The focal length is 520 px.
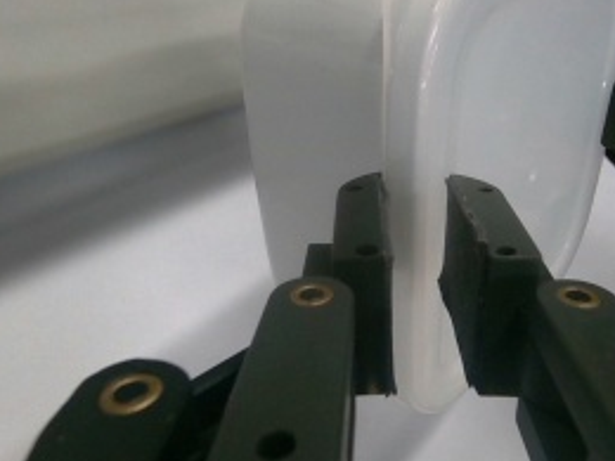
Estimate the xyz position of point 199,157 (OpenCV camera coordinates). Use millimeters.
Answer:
(-56, -39, 286)

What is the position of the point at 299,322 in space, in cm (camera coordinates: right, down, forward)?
(-0.1, 1.2, 6.8)

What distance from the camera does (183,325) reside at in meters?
0.24

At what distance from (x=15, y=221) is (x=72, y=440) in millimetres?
202

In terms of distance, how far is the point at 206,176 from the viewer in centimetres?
28.2

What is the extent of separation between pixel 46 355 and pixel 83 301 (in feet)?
0.08

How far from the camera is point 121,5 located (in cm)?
29.9

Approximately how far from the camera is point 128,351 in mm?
222

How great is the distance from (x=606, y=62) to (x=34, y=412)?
0.772 ft

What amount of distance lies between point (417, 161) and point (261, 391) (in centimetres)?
6.3

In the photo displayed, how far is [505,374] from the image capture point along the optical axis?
8.0 cm

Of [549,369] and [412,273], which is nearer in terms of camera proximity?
[549,369]

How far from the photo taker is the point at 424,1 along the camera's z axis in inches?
3.87

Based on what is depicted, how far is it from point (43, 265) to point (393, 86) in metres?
0.18

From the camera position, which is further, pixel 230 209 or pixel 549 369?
pixel 230 209

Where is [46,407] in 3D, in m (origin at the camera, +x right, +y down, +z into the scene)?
(-0.094, 0.064, 0.200)

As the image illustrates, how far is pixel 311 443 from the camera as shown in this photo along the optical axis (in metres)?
0.05

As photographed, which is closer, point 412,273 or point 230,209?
point 412,273

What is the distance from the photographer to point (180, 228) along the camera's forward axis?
26.0cm

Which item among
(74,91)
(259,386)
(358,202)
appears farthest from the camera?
(74,91)

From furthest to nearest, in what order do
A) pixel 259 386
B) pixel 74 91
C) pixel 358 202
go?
pixel 74 91 > pixel 358 202 > pixel 259 386

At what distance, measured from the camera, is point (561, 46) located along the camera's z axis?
0.15 metres

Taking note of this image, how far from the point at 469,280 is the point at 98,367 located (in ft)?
0.57
